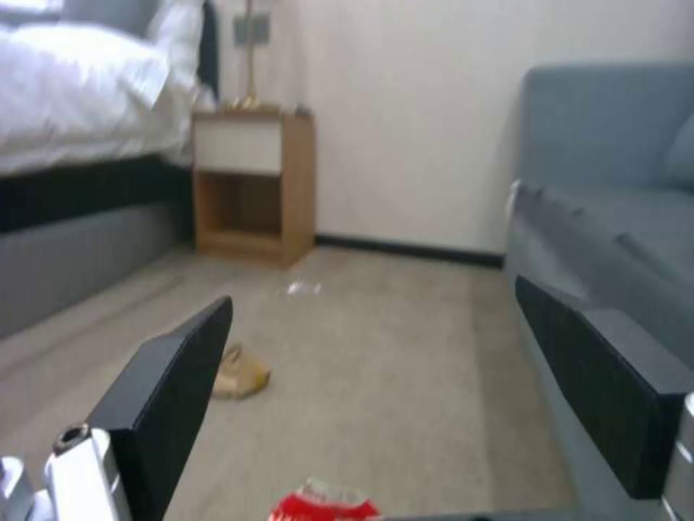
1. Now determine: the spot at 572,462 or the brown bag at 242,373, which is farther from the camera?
brown bag at 242,373
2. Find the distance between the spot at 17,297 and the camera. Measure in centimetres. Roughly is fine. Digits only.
88
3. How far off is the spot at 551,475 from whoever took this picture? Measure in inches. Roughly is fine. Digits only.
22
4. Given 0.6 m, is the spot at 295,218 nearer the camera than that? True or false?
False
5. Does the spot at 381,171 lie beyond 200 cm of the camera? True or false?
False
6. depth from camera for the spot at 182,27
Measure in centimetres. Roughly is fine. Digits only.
147
